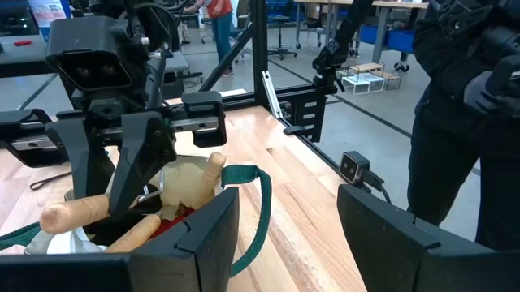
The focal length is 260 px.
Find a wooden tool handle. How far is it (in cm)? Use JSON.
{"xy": [73, 214], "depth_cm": 14.2}
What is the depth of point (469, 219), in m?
1.50
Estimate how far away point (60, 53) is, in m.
0.18
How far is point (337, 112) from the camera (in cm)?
289.9
